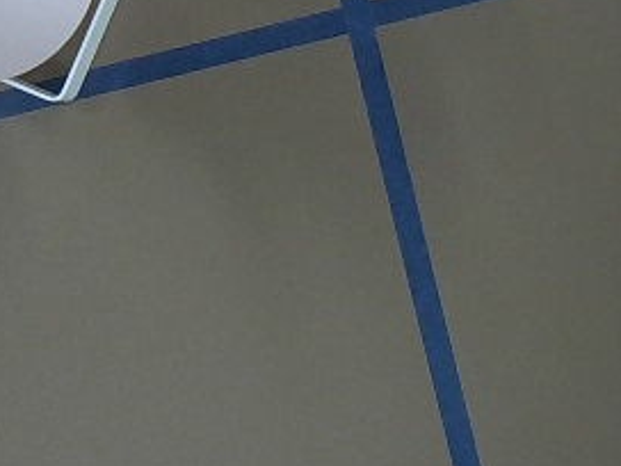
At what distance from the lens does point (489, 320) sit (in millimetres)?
389

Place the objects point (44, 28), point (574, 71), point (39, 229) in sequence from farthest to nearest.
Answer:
point (39, 229) → point (574, 71) → point (44, 28)

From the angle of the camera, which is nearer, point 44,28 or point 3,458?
point 44,28

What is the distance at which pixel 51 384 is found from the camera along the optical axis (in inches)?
16.06

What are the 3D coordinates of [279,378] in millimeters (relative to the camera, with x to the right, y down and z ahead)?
(-11, 53, 399)

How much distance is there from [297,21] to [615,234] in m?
0.14

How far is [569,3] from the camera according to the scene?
14.72 inches

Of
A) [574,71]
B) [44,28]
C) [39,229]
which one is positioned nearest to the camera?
[44,28]

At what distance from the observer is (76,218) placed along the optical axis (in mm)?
401

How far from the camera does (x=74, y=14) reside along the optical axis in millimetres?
302

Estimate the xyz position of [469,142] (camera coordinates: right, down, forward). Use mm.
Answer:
(58, -33, 383)

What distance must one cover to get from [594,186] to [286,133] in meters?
0.11

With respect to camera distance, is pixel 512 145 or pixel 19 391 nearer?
pixel 512 145

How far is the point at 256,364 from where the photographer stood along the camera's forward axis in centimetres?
39.9

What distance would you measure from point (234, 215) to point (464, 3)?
0.377 feet

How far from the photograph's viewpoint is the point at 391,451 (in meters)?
0.40

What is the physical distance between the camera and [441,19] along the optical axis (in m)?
0.38

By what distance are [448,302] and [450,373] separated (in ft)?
0.09

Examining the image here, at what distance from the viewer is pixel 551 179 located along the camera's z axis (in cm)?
38.1

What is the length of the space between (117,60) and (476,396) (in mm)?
180

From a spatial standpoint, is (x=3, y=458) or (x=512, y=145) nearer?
(x=512, y=145)

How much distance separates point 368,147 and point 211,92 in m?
0.06

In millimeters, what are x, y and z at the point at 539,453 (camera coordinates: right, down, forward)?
(84, 80, 391)
